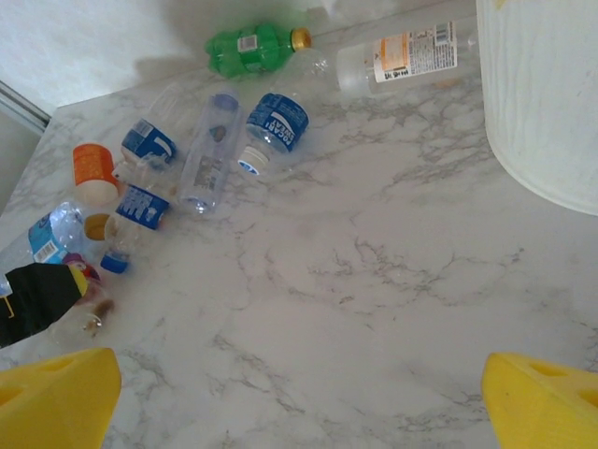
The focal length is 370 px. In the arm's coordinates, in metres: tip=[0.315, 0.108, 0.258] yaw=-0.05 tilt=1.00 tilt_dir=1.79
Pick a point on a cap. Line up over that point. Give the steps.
Cap: at (254, 161)
Going straight down, the gripper lands at: (419, 414)
Gap right in the image ≈ -0.139 m
Gap up in the image ≈ 0.259 m
Image right, in the arm's axes = (cos(yaw), sin(yaw)) = (cos(-0.05), sin(-0.05)) = (0.999, -0.050)
Image up, in the arm's axes = (-sin(yaw), cos(yaw)) = (0.050, 0.999)
Move = gap right × image right + gap up × image up = -0.139 × (0.999, -0.050) + 0.259 × (0.050, 0.999) = (-0.126, 0.266) m
Goal = tip + move = (0.315, 0.108) + (-0.126, 0.266) = (0.189, 0.374) m
Length of the move = √((-0.126)² + 0.266²) = 0.294 m
Already lined up (within 0.02 m)? 0.294 ≥ 0.02, so no
